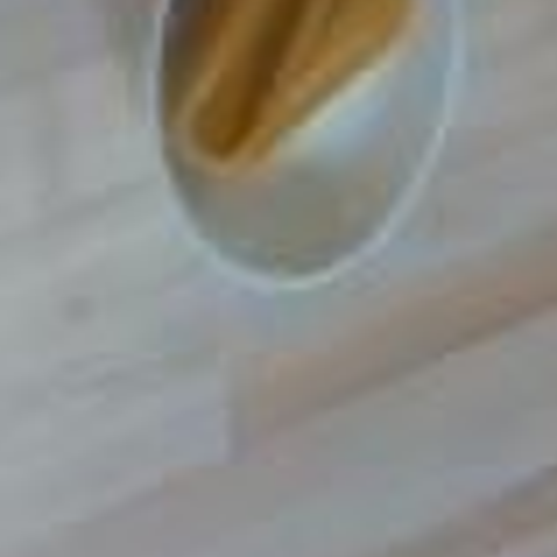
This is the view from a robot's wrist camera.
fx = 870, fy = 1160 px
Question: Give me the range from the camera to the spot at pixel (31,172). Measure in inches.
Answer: 12.4

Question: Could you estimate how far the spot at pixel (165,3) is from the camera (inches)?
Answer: 10.8

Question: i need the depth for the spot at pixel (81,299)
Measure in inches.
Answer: 13.3

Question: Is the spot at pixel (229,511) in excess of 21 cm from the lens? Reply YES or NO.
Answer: YES.

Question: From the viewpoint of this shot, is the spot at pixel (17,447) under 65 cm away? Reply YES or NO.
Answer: YES.

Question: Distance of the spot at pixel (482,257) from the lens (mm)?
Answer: 396

